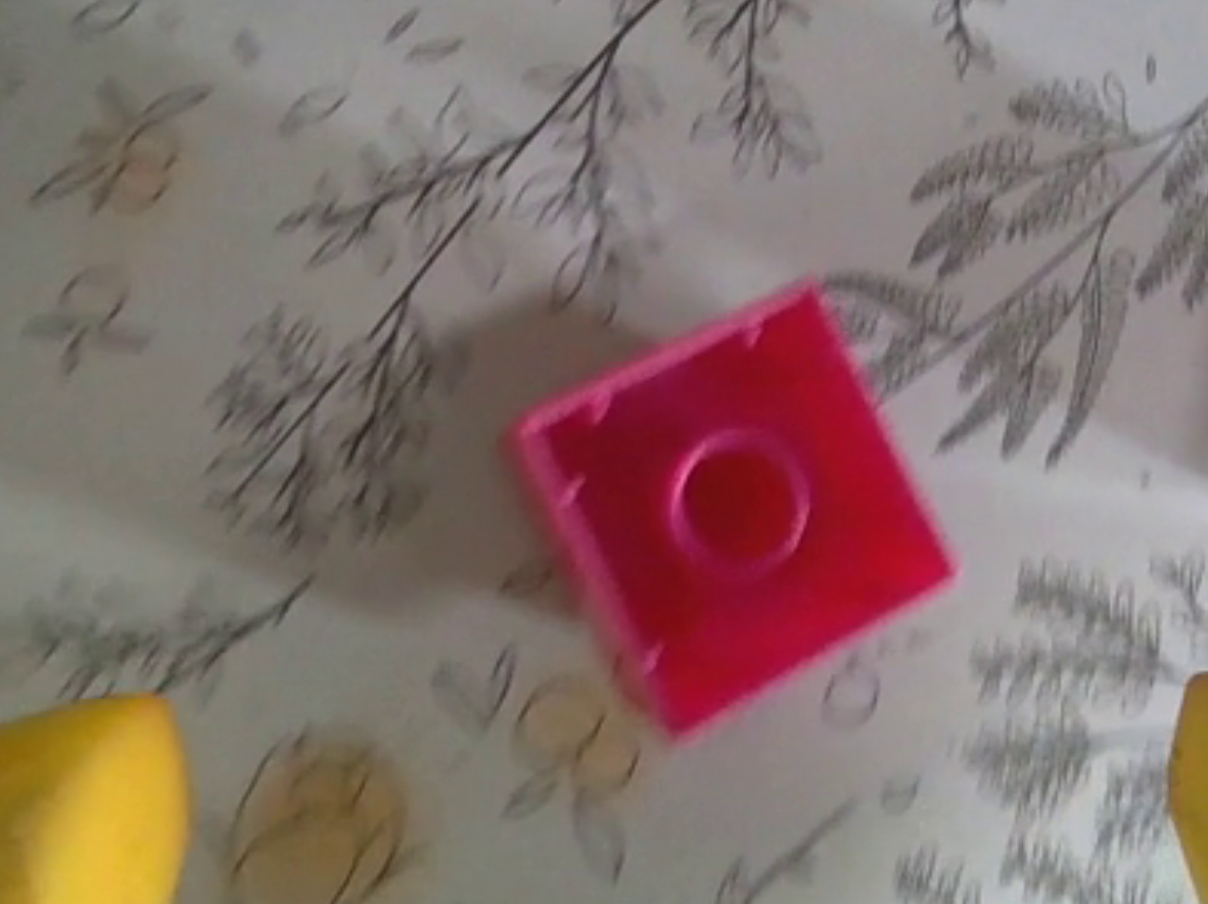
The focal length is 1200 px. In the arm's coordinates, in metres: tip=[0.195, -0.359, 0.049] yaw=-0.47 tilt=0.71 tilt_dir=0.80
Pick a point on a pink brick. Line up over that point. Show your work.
Pink brick: pixel (734, 546)
Going straight down, the gripper lands at: (649, 730)
Offset right in the picture: about 0.008 m
Offset up in the picture: about 0.015 m
Picture right, in the arm's axes = (cos(yaw), sin(yaw)) = (cos(-0.47), sin(-0.47)) = (0.892, -0.453)
Picture up, in the arm's axes = (-sin(yaw), cos(yaw)) = (0.453, 0.892)
Move = offset right * picture right + offset up * picture up = 0.008 * (0.892, -0.453) + 0.015 * (0.453, 0.892) = (0.014, 0.010) m
Goal = tip + move = (0.195, -0.359) + (0.014, 0.010) = (0.209, -0.349) m
Distance to move = sqrt(0.014^2 + 0.010^2) = 0.017 m
Lined up before the move (within 0.02 m)? 0.017 < 0.02, so yes
